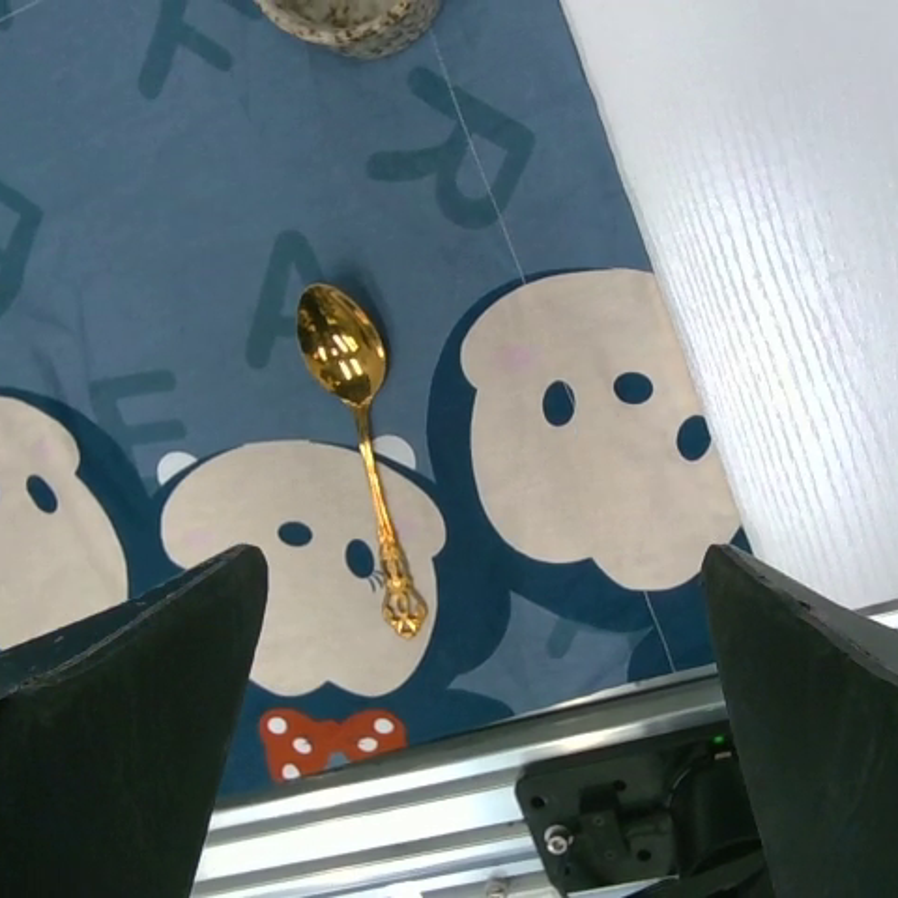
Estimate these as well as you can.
Which way does the gold spoon at x=343, y=350 have to go in the picture to reach the blue placemat at x=135, y=173? Up or down?

up

Assume the gold spoon at x=343, y=350 stays where it is. Does the gripper need to move right to align with it? (yes/no)

no

Moving the blue placemat at x=135, y=173 toward the gold spoon at x=343, y=350: is that a move to the left or to the right in this view?

right

Would the gripper need to travel left to come in line with the speckled cup at x=380, y=32, which stays still? (yes/no)

yes

Does the blue placemat at x=135, y=173 need to move down or up in the image so that it reaches the speckled cup at x=380, y=32?

up

